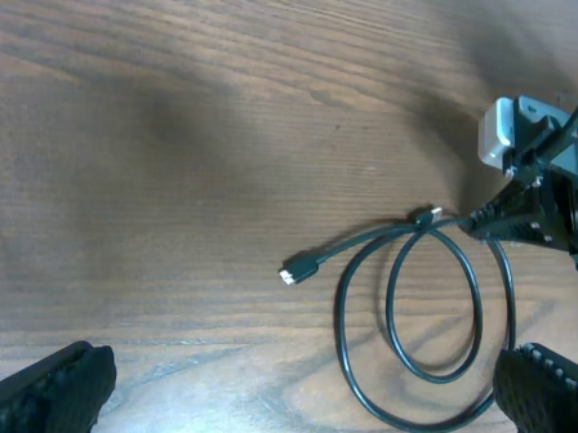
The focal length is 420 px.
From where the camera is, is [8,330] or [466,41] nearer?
[8,330]

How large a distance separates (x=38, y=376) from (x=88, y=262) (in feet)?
0.638

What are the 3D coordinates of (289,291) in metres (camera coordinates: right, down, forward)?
(0.001, 0.053, 0.295)

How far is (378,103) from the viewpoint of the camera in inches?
14.26

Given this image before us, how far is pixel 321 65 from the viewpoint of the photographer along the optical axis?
35.0cm

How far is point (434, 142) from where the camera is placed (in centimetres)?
37.5

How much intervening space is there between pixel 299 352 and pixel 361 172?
5.87 inches

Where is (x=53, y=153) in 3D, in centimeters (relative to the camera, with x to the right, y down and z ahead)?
(-14.4, -3.8, 26.3)

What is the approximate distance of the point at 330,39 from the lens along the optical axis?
14.16 inches

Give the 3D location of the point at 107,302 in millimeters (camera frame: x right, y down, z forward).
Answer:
(-108, 51, 254)

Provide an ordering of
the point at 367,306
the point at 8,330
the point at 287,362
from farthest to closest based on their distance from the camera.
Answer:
1. the point at 367,306
2. the point at 287,362
3. the point at 8,330

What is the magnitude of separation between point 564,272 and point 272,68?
339mm

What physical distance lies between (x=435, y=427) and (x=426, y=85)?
0.294 meters

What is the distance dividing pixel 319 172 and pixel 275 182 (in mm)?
38

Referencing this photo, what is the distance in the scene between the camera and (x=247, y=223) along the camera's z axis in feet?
0.971

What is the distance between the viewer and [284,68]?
33.6 cm

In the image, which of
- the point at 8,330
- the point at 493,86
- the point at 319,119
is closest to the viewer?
the point at 8,330

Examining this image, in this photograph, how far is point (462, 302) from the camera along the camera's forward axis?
34.6 cm

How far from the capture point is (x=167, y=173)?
0.933ft

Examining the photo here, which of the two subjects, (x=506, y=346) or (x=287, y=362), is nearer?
(x=287, y=362)

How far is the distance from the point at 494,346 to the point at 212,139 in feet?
0.943

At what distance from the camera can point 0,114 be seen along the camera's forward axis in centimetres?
25.7

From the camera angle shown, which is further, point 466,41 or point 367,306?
point 466,41
